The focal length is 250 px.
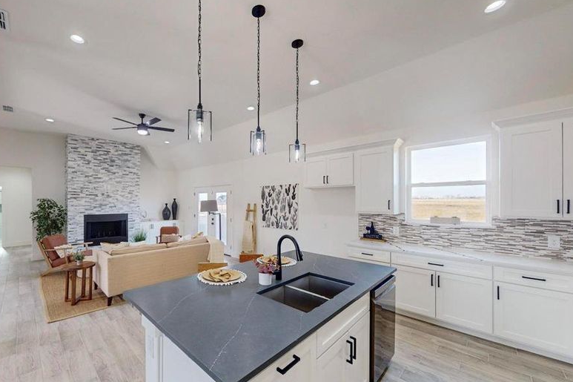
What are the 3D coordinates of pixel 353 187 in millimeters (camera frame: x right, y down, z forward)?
(1180, -50, 4572)

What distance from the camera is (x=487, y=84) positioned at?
3.09 m

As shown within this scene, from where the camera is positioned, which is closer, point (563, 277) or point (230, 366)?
point (230, 366)

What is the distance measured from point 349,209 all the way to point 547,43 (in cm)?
303

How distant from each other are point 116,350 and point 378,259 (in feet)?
11.2

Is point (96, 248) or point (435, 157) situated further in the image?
point (96, 248)

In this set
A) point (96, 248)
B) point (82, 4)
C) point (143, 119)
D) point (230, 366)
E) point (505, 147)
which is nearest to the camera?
point (230, 366)

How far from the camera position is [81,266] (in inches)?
146

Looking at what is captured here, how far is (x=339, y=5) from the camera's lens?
219cm

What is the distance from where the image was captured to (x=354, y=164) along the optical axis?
4.27 metres

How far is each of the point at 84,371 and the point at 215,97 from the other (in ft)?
12.2

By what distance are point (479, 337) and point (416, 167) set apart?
7.71 ft

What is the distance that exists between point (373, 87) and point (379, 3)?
1440 millimetres

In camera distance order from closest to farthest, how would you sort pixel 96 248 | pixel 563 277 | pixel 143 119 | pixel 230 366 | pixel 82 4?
pixel 230 366
pixel 82 4
pixel 563 277
pixel 143 119
pixel 96 248

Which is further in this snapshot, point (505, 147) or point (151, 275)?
point (151, 275)

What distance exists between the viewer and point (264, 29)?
246 centimetres

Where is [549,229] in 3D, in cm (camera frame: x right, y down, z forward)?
(297, 45, 299)

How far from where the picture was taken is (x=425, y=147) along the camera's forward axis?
3981mm

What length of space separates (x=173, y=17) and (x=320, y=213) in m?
3.81

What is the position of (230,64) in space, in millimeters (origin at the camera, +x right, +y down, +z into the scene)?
(-691, -1507, 3101)

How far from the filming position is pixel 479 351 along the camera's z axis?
2.71 meters

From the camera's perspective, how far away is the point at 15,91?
12.9 feet

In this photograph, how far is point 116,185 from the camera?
7.28 meters
